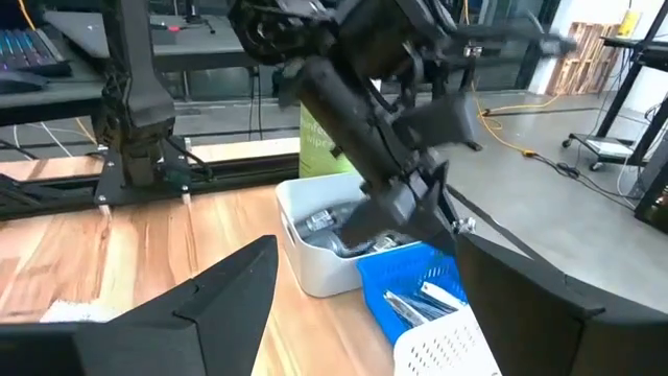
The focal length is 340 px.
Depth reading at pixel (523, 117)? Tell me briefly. Looks like 386cm.
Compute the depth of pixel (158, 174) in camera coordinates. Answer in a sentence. The camera is 52cm from pixel (158, 174).
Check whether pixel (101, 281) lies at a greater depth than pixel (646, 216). No.
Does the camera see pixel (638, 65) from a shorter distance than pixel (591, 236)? No.
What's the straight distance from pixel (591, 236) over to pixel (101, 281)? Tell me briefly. Best guess: 243cm.
